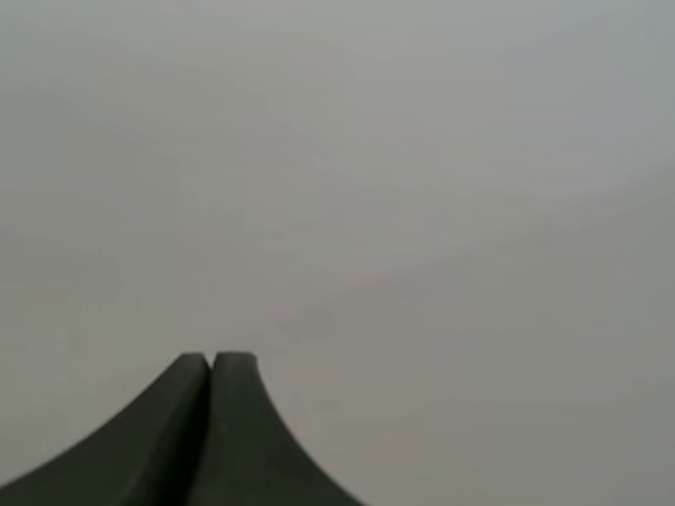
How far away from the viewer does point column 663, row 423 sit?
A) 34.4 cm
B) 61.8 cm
A
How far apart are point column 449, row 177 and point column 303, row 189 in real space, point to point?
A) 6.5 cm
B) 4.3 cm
A
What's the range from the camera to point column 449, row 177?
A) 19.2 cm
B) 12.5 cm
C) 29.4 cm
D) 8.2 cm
C
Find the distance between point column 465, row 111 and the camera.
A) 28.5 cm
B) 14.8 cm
A
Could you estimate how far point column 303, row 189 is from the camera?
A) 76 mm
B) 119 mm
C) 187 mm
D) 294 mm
D
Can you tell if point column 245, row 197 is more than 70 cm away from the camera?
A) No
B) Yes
A
